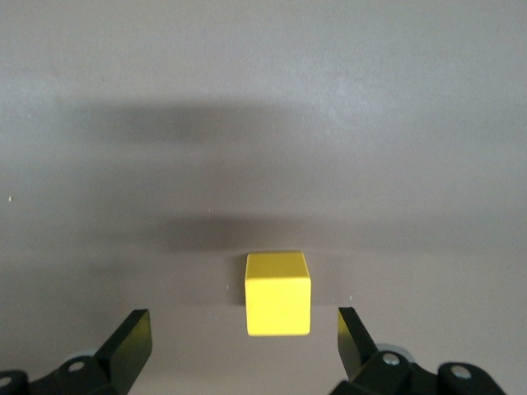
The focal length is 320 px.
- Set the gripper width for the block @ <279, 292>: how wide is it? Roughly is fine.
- 49 millimetres.
